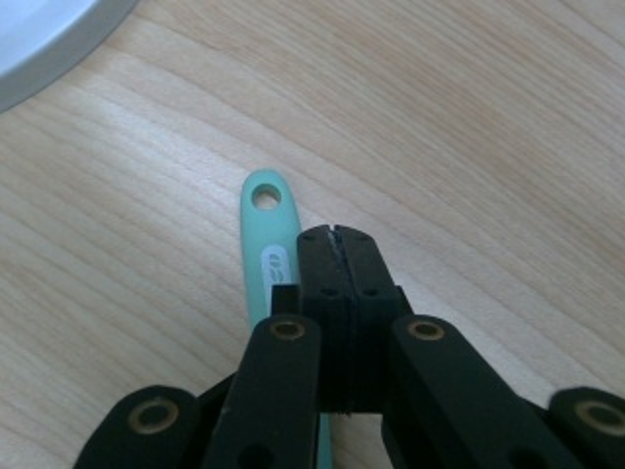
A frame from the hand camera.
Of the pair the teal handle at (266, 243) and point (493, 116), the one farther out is point (493, 116).
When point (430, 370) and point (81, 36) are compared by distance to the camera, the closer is point (430, 370).
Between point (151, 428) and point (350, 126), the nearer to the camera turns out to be point (151, 428).
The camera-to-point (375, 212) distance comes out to 12.4 centimetres.
